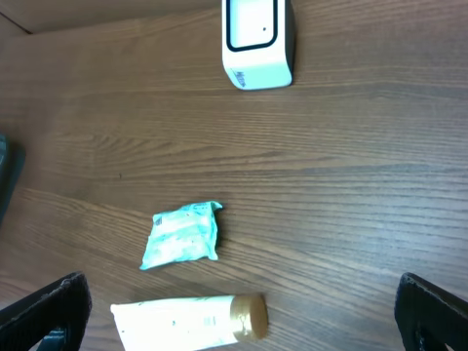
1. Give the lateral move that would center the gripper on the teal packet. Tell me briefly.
Approximately 0.077m left.
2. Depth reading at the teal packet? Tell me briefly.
It's about 0.415m away.
